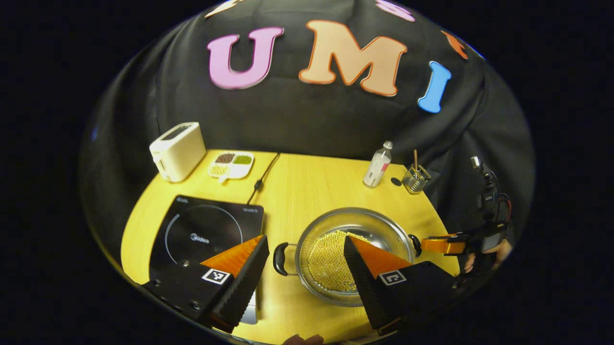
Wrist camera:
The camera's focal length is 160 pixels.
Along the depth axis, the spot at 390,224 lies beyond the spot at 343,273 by 6 cm.
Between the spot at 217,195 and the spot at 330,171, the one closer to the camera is the spot at 217,195.
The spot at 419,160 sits 64 cm from the camera.
